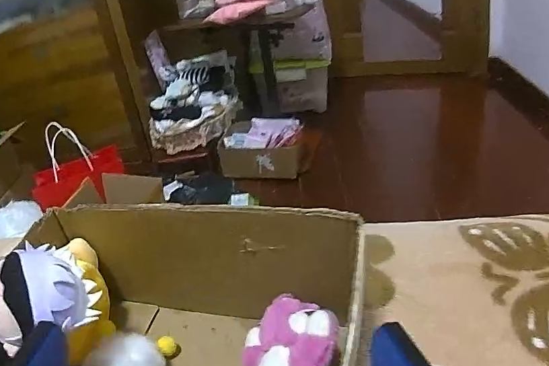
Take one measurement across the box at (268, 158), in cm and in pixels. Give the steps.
Actual size: about 24.6 cm
Edge pixels: (218, 158), (302, 159)
Size in the image = sqrt((302 - 218)^2 + (159 - 158)^2) = 84 px
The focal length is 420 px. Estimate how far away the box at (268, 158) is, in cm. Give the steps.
Distance = focal length * actual size / size in the image = 420 * 24.6 / 84 = 123.0 cm
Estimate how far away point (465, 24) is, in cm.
150.7
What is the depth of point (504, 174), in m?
1.113
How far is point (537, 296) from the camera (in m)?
0.265
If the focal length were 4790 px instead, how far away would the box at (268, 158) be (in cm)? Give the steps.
Distance = focal length * actual size / size in the image = 4790 * 24.6 / 84 = 1402.8 cm
